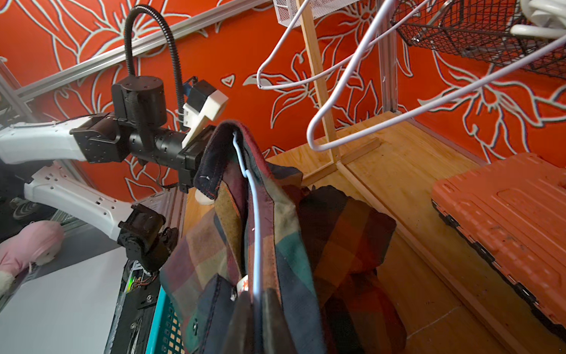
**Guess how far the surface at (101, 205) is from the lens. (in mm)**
497

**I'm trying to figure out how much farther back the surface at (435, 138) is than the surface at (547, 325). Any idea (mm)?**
345

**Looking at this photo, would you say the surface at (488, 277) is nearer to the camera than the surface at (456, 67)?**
Yes

